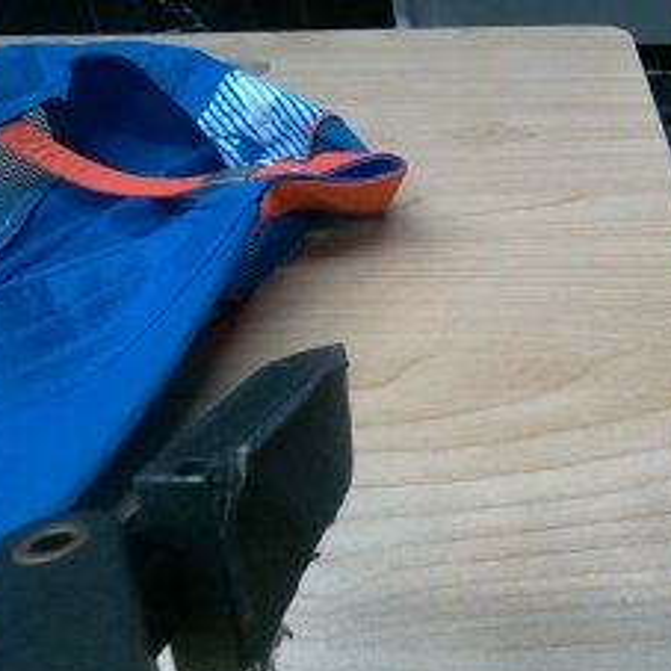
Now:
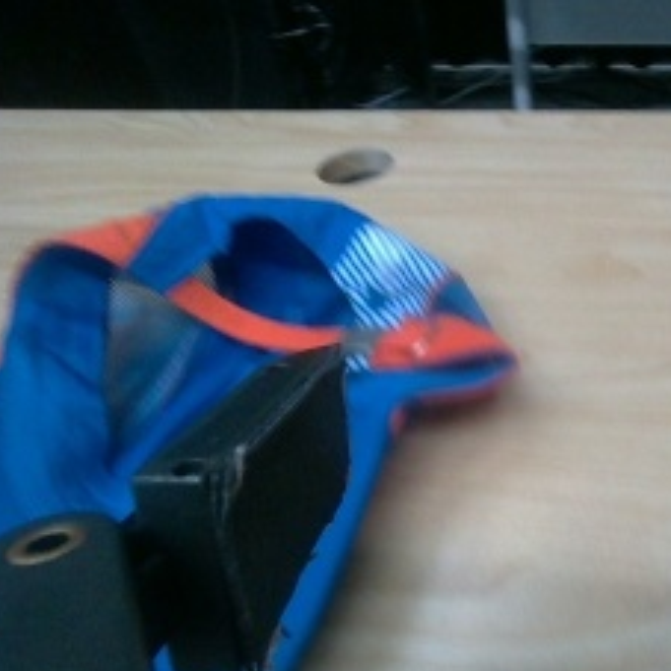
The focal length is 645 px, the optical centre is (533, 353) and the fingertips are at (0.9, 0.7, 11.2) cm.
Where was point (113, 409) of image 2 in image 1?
out of view
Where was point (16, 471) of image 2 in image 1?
out of view
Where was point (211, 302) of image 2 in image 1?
[50, 151]
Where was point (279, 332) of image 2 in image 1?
[134, 182]
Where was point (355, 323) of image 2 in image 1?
[223, 170]
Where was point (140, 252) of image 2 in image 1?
out of view
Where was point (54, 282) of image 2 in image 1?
out of view
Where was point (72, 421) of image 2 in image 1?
out of view
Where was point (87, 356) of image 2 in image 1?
out of view
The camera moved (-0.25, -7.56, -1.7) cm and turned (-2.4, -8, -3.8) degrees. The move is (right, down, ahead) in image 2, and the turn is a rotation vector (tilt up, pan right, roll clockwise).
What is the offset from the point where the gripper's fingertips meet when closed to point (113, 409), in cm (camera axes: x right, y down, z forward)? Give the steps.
Same point in image 1: out of view, so can't triangulate
Depth ≈ 26.2 cm
Right of the camera = (x − centre x) × depth ÷ focal length = (113 − 533) × 26.2 ÷ 645 = -17.1 cm
Down from the camera = (y − centre y) × depth ÷ focal length = (409 − 353) × 26.2 ÷ 645 = 2.3 cm
Offset = (right, down, depth) − fingertips = (-17.1, 2.3, 26.2) − (0.9, 0.7, 11.2) = (-18.0, 1.6, 15.0) cm
Between the fingers? no
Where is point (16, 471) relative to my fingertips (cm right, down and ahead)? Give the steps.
Same point in image 1: out of view, so can't triangulate
Depth ≈ 23.2 cm
Right of the camera ≈ -18.8 cm
Down from the camera ≈ 4.3 cm
Offset = (right, down, depth) − fingertips = (-18.8, 4.3, 23.2) − (0.9, 0.7, 11.2) = (-19.7, 3.6, 12.0) cm
Between the fingers? no
